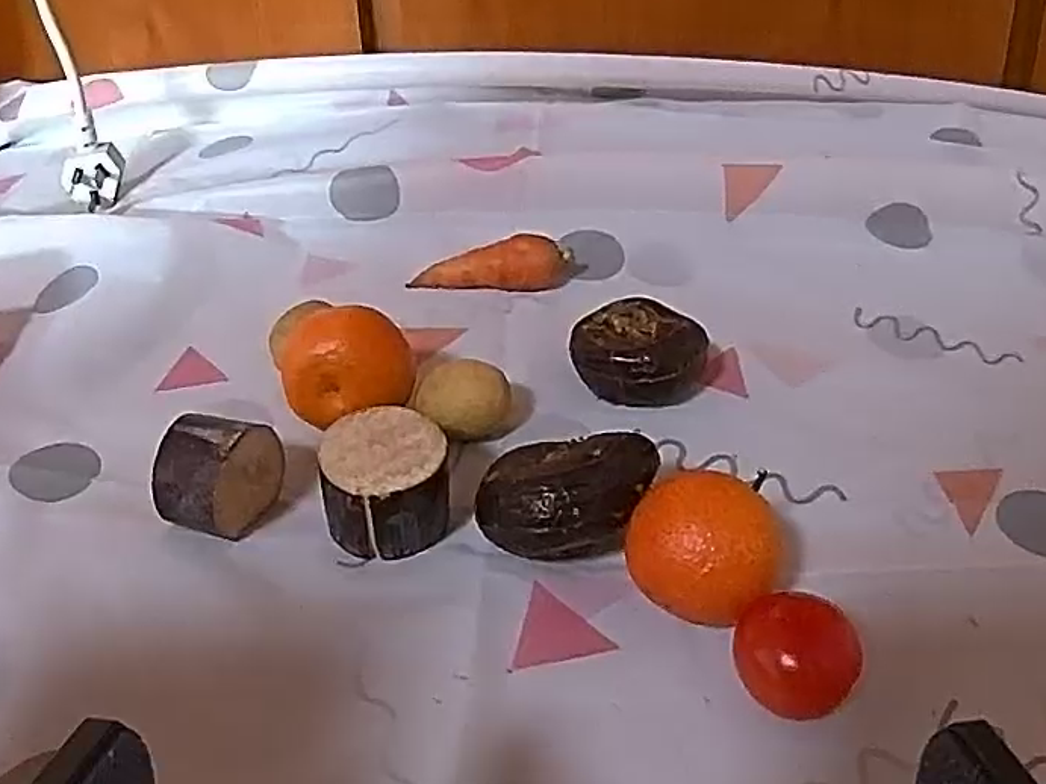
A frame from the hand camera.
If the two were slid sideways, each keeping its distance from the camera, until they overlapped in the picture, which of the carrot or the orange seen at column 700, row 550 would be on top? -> the orange
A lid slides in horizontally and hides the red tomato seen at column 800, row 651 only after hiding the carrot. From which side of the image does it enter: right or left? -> left
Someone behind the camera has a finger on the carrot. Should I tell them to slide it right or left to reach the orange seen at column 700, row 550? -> right
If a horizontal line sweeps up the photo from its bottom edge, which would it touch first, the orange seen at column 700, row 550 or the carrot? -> the orange
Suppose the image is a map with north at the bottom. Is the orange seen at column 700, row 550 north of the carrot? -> yes
